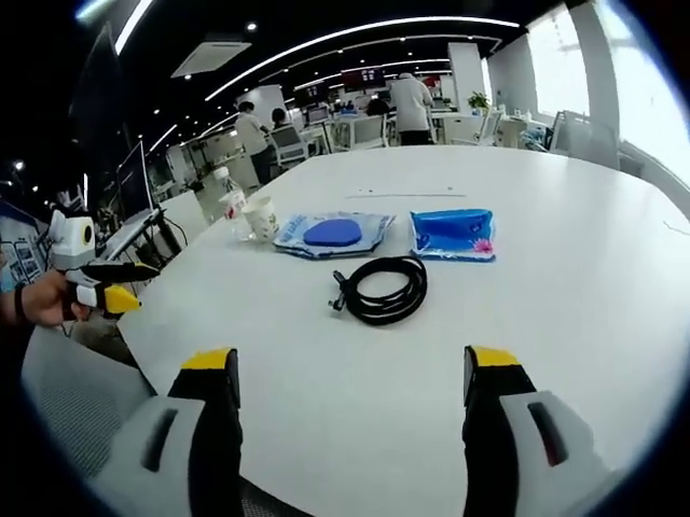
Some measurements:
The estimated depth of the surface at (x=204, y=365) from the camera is 79 mm.
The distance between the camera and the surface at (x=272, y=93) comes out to 4407 mm.
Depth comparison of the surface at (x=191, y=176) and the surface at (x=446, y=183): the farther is the surface at (x=191, y=176).
